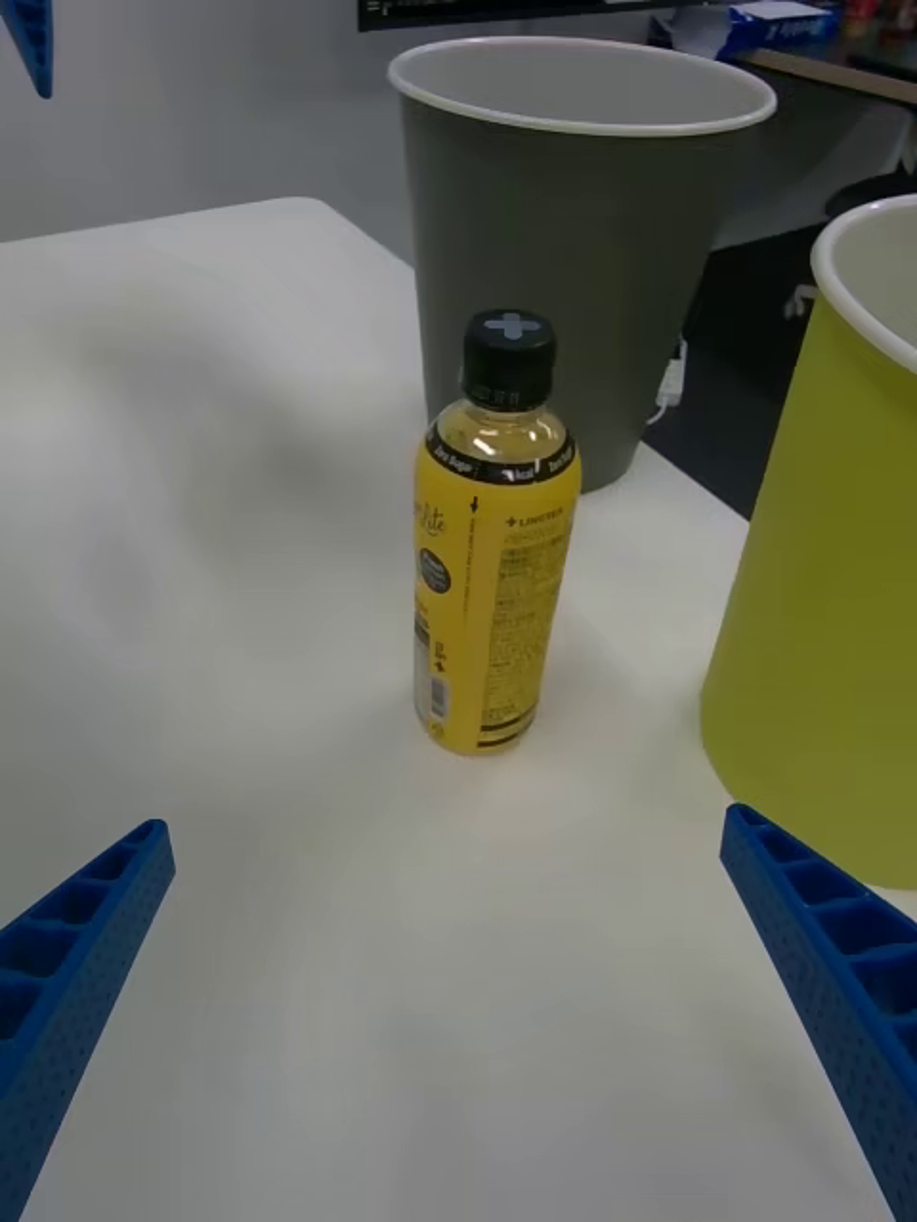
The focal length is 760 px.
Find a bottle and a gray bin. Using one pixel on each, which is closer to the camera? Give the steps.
Bottle: at (495, 493), depth ~ 25.8 cm
Gray bin: at (606, 197), depth ~ 36.0 cm
Depths: 25.8 < 36.0
Closer: bottle
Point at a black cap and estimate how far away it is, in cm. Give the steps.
Location: (501, 358)
Edges: (509, 310), (509, 411)
Size in pixels = 411 - 310 = 101 px
Actual size ~ 3.3 cm
Distance from the camera = focal length * actual size / size in pixels = 760 * 3.3 / 101 = 24.8 cm
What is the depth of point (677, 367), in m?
2.132
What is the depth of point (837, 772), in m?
0.295
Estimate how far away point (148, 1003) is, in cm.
28.8
